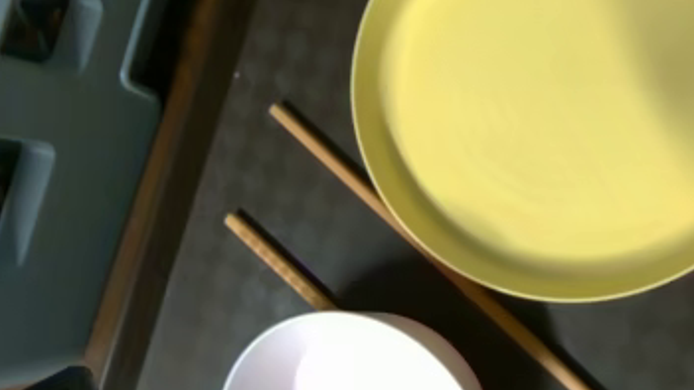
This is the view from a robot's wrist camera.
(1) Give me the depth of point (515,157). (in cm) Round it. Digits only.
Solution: 28
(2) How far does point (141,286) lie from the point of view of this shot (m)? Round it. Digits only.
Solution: 0.35
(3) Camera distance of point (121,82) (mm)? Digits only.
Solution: 325
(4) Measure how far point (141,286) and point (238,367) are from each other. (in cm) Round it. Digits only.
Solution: 11
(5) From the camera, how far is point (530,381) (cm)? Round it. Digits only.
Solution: 28
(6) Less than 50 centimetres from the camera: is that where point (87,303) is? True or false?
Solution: True.
